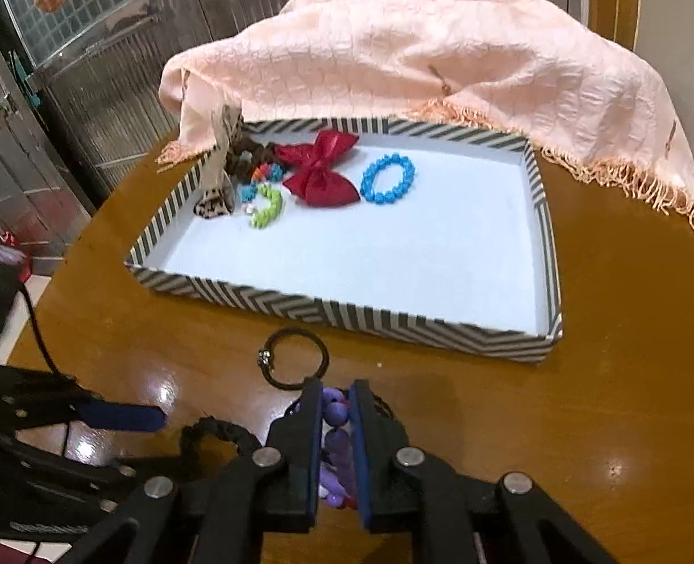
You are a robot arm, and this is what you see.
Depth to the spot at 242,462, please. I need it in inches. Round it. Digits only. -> 3
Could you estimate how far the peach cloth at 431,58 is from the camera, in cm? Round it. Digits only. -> 37
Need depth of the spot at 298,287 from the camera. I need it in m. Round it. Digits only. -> 0.26
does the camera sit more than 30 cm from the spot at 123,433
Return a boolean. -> false
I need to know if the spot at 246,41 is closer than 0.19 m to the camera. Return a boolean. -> false
